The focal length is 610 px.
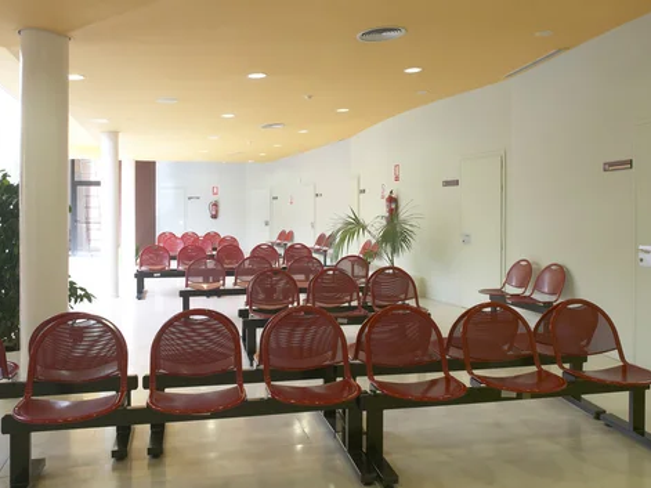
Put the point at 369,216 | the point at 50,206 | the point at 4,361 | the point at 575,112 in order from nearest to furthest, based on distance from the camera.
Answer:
the point at 4,361 → the point at 50,206 → the point at 575,112 → the point at 369,216

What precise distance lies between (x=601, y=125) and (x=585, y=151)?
365 millimetres

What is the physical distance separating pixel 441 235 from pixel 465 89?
2.69m

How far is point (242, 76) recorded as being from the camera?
22.6 ft

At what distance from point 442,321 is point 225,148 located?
826 centimetres

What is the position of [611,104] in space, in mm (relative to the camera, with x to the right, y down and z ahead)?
(2862, -1397, 6029)

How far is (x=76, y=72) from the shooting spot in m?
6.59

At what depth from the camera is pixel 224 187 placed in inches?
805

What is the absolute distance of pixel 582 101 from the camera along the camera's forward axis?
648 centimetres

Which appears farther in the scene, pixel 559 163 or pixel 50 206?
pixel 559 163

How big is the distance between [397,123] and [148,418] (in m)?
8.93

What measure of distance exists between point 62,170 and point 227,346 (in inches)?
90.5

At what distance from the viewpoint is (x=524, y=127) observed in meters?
7.61

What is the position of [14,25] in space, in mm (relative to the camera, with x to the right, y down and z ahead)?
(-2310, -1623, 4524)

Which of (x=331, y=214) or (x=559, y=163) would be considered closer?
(x=559, y=163)

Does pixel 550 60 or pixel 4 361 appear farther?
pixel 550 60

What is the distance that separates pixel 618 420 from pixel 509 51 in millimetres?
3654

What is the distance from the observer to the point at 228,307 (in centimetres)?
958

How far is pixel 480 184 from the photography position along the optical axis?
877cm

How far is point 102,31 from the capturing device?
5.02m

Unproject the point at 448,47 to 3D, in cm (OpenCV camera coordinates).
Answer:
(119, -189, 582)

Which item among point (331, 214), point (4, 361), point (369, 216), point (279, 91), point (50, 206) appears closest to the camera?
point (4, 361)

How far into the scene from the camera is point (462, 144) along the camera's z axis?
921cm
